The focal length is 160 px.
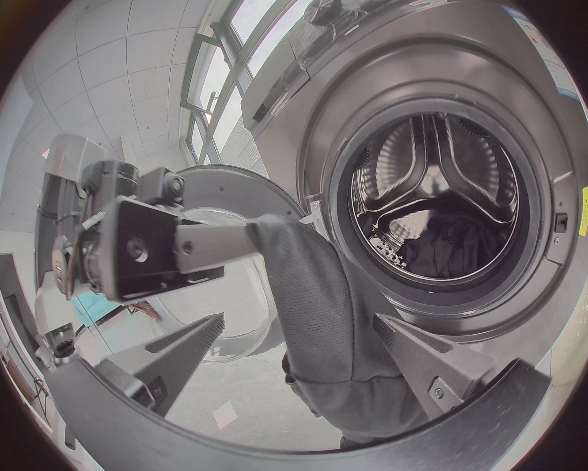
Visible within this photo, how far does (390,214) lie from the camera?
47.5 cm

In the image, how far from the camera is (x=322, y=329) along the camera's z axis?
0.075 metres

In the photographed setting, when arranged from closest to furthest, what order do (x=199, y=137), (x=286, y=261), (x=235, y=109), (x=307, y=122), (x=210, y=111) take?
(x=286, y=261)
(x=307, y=122)
(x=235, y=109)
(x=210, y=111)
(x=199, y=137)

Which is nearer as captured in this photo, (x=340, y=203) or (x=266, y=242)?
(x=266, y=242)

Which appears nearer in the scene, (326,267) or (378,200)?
(326,267)

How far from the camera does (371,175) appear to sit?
1.555ft

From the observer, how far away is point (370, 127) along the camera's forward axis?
164 millimetres

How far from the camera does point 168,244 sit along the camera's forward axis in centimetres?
7.9

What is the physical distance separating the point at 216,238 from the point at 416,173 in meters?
0.486

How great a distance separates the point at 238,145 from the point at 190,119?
194.1cm

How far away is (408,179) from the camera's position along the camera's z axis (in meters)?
0.371

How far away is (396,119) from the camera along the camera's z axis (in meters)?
0.139

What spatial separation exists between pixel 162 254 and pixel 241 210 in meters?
0.206

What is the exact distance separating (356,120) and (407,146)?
0.292m

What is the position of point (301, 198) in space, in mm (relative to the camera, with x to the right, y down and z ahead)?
(14, -76, 326)

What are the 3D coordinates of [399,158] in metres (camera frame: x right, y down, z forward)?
(0.297, -0.217, 0.373)

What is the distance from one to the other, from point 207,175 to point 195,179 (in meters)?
0.024

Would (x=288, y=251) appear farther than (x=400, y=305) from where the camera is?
No

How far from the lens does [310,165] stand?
27.2 cm

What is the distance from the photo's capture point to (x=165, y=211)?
78mm

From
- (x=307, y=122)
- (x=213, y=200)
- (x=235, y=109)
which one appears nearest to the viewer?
(x=307, y=122)

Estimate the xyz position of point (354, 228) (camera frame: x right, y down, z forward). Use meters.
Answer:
(0.129, -0.014, 0.327)

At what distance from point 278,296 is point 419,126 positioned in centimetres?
50.4
